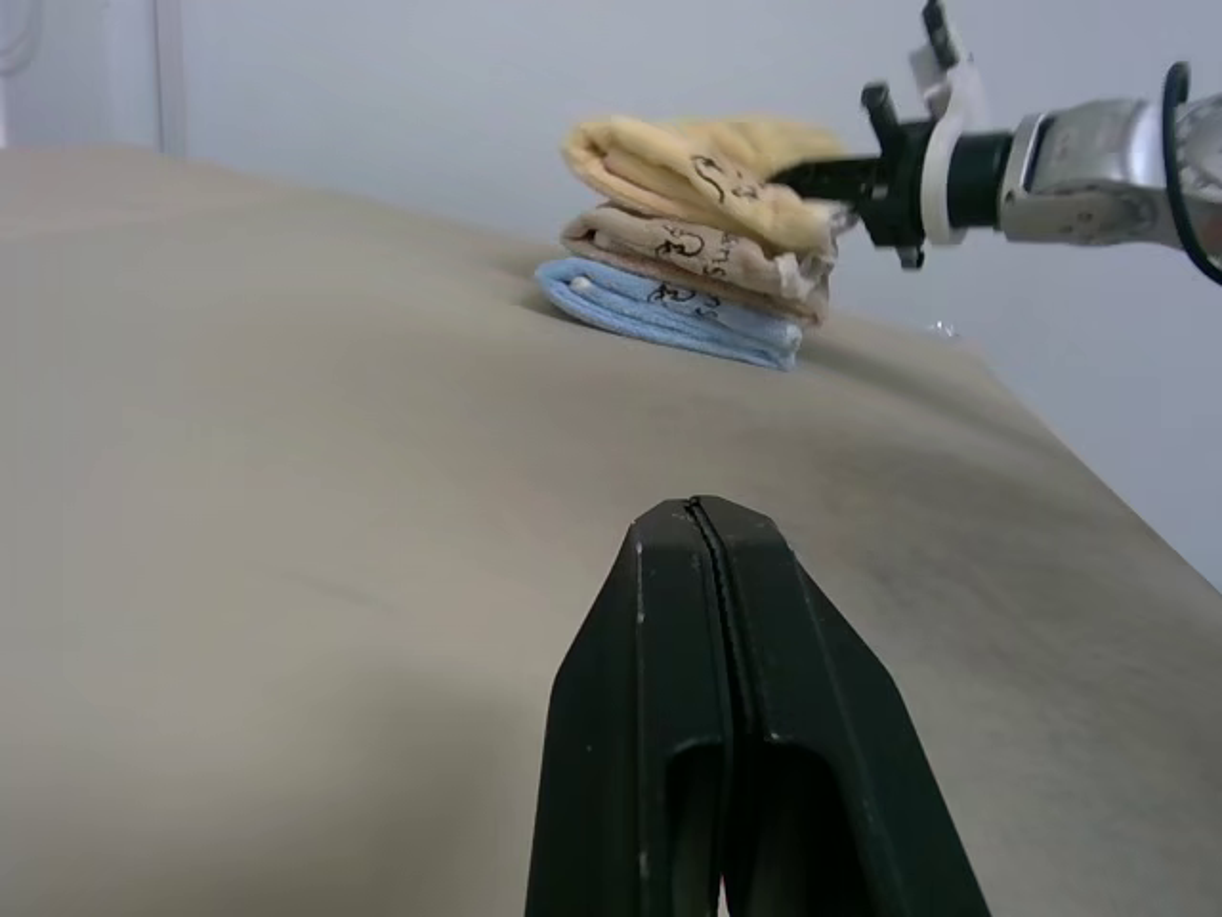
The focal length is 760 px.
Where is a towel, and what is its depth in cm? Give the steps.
Pixel: (625, 304)
Edges: (534, 276), (794, 353)
Span in the image = √((794 - 534)² + (353 - 276)²) = 271 px
Physical span ≈ 15.6 cm
Distance from the camera = focal length · physical span / span in the image = 760 · 15.6 / 271 = 43.7 cm
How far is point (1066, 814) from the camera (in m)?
0.162
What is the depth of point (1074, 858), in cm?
15.2
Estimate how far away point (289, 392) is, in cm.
26.8
